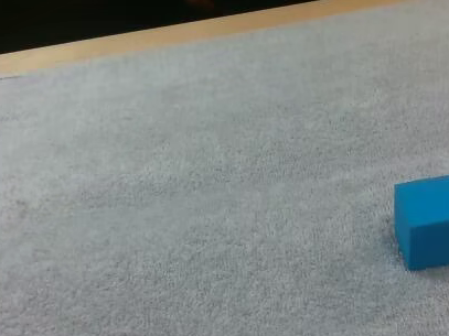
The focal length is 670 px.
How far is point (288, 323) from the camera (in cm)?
38.0
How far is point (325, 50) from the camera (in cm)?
61.0
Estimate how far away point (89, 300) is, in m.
0.415
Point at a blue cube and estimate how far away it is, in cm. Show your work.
Location: (435, 216)
Edge pixels: (427, 179), (442, 265)
Apparent span = √((442 − 427)² + (265 − 179)²) = 87 px
True span ≈ 5.2 cm
Distance = focal length × true span / apparent span = 670 × 5.2 / 87 = 40.0 cm
